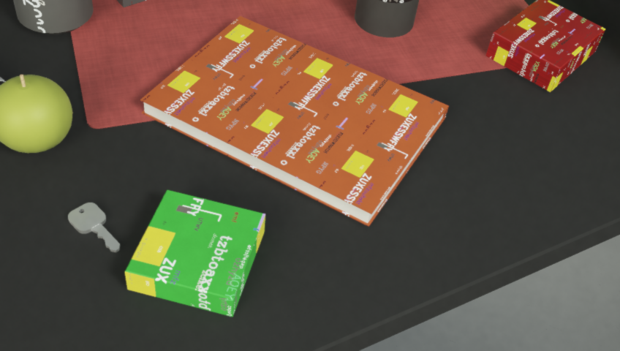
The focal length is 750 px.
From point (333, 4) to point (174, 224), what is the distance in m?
0.338

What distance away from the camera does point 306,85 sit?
655mm

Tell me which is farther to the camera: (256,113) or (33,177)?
(256,113)

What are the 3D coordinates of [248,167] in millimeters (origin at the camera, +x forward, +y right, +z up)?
(607, -50, 7)

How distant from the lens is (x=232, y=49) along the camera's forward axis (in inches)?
26.77

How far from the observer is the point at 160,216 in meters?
0.536

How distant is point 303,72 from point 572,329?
1.227 m

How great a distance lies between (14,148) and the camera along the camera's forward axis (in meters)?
0.575

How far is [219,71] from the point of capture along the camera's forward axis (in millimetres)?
658

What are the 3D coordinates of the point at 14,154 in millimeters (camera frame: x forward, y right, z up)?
(594, -233, 16)

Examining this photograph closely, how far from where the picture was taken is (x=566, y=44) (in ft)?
2.317

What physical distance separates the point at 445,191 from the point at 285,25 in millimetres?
245

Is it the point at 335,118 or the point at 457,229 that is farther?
the point at 335,118

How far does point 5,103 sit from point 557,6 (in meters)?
0.520

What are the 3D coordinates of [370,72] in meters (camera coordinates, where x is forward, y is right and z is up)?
(0.675, 0.054, 0.092)

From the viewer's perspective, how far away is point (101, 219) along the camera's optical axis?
0.553 meters

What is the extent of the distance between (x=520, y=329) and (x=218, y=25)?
117.2cm

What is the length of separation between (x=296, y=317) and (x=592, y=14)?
500mm

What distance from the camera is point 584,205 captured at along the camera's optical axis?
2.001 ft

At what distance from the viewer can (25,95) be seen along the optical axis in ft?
1.837
